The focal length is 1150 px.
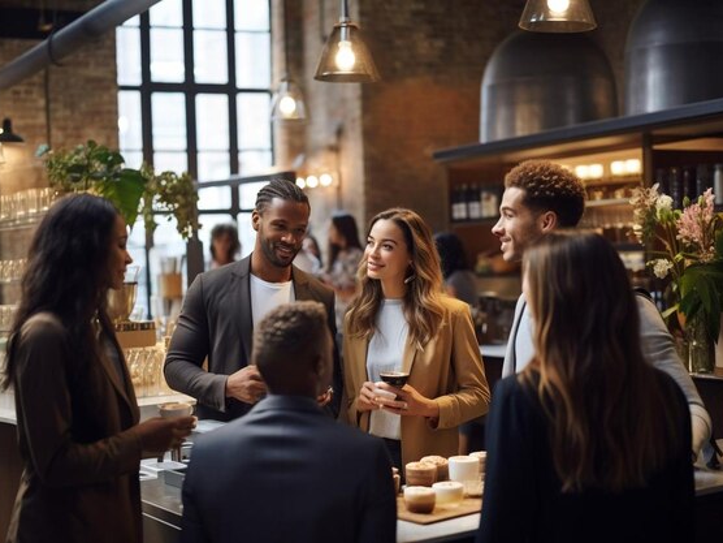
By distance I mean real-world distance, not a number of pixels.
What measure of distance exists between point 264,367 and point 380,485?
13.6 inches

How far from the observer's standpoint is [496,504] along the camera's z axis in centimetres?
235

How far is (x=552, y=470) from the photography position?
7.68ft

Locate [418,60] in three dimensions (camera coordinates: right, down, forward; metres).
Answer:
(0.62, -2.33, 12.71)

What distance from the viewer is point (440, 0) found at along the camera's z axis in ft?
42.6

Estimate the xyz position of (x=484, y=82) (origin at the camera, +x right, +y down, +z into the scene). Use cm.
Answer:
(111, -171, 1044)

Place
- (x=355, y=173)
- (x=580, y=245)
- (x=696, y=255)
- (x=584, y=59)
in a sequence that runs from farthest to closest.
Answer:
(x=355, y=173) > (x=584, y=59) > (x=696, y=255) > (x=580, y=245)

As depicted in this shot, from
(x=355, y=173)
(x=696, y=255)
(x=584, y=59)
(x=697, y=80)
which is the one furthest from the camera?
(x=355, y=173)

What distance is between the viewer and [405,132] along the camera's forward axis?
12563 millimetres

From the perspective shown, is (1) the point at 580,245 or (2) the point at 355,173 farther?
(2) the point at 355,173

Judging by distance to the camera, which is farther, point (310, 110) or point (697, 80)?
point (310, 110)

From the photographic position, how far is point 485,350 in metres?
8.22

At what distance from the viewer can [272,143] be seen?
13.9 meters

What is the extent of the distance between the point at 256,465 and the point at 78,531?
617 millimetres

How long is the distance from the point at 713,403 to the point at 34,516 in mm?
3379

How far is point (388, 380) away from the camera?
338 cm

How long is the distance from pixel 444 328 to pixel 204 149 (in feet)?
33.1

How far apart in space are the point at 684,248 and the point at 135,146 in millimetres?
9545

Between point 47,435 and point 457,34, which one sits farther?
point 457,34

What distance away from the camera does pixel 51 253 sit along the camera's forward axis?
2724mm

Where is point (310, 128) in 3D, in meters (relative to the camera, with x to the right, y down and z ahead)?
(-0.60, -1.68, 13.49)

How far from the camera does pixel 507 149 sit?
9.46 meters

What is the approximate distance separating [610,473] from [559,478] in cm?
10
